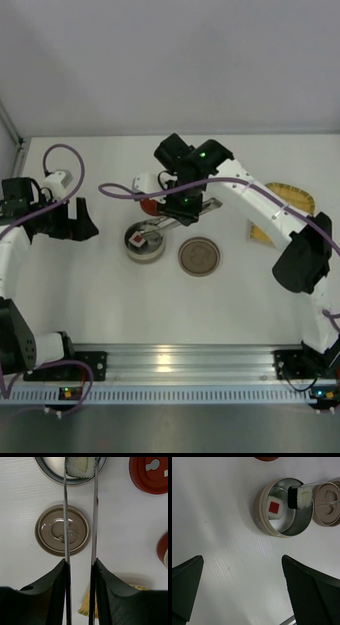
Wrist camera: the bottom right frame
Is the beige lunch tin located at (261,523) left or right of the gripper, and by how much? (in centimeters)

That's 4 centimeters right.

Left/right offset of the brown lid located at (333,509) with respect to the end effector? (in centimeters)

Roughly 24 centimeters right.

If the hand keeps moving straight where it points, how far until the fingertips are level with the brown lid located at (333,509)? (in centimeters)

Something like 21 centimeters.

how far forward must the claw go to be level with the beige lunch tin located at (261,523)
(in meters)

Around 0.12 meters forward.

